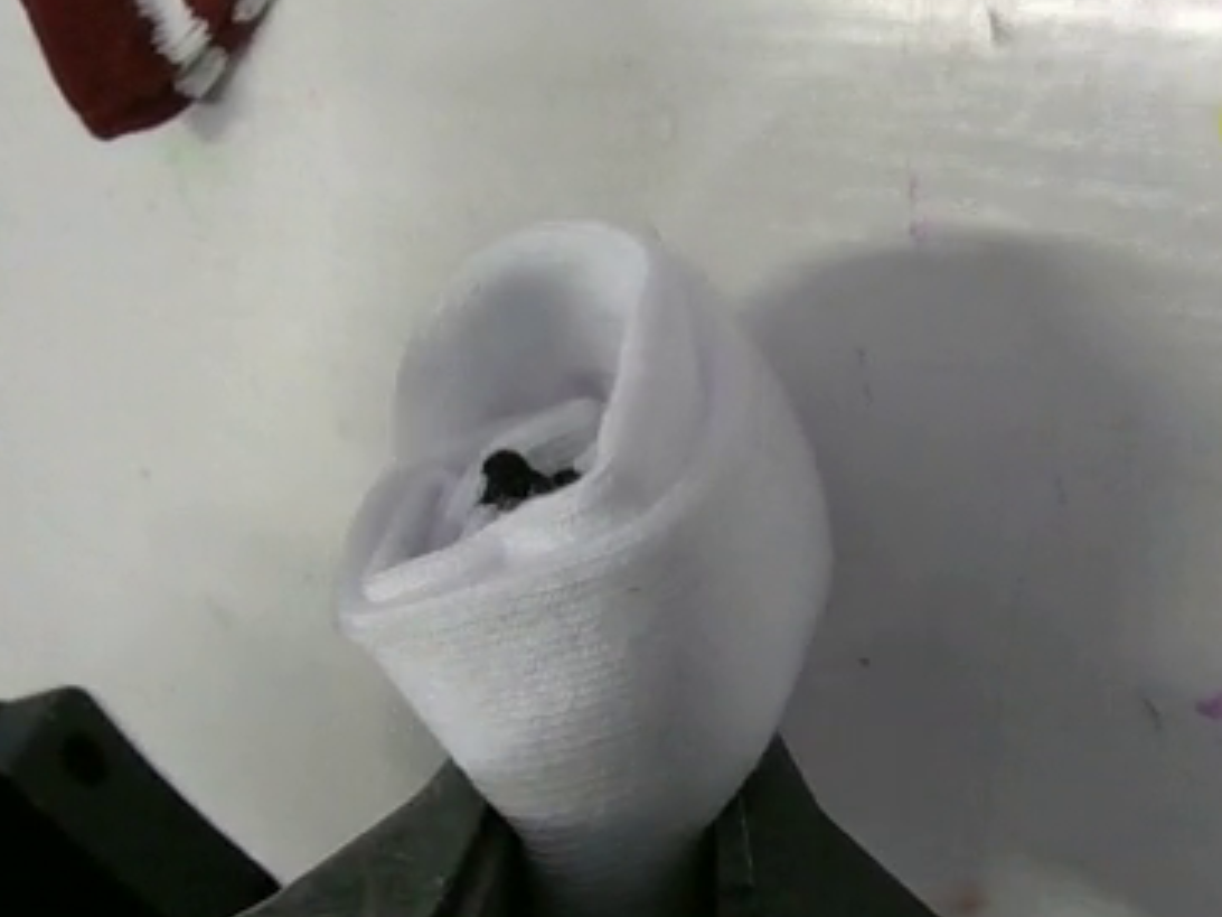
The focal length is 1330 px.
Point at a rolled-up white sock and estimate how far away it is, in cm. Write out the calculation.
Location: (599, 639)
Opposite edges: (375, 656), (764, 746)
Size in pixels = √((764 - 375)² + (746 - 656)²) = 399 px
Actual size ≈ 3.2 cm
Distance from the camera = focal length × actual size / size in pixels = 1330 × 3.2 / 399 = 10.7 cm
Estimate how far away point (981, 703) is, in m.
0.144
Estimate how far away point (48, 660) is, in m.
0.326
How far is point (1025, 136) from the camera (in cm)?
12.3
